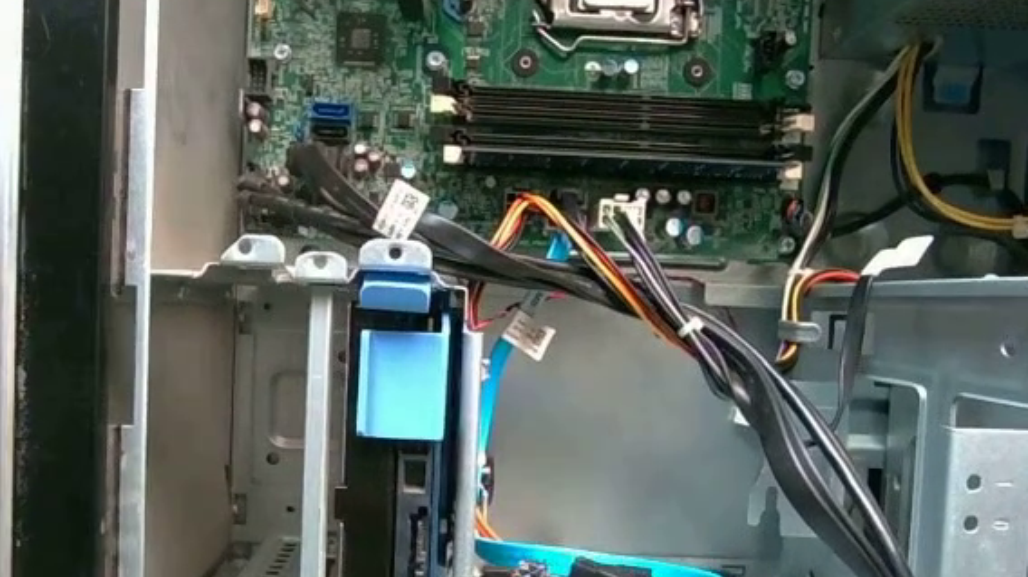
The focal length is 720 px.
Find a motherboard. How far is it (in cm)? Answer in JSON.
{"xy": [590, 47], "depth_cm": 30.9}
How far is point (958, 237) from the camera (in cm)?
30.7
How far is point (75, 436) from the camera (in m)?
0.156
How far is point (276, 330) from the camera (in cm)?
32.6
